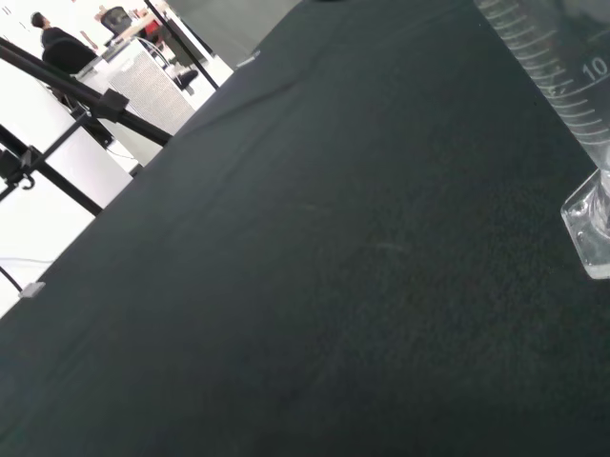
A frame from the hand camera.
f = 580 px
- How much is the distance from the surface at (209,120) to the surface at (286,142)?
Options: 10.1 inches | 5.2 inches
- 10.1 inches
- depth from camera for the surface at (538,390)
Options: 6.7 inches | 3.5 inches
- 6.7 inches
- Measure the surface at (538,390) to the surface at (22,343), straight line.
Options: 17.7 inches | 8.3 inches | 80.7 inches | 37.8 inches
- 17.7 inches
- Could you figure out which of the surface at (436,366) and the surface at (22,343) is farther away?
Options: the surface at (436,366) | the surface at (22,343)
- the surface at (22,343)
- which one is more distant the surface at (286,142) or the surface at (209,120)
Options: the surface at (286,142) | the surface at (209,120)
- the surface at (209,120)
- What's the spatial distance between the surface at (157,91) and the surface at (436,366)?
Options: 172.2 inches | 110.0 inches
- 110.0 inches
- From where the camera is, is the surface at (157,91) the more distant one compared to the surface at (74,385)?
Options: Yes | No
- Yes
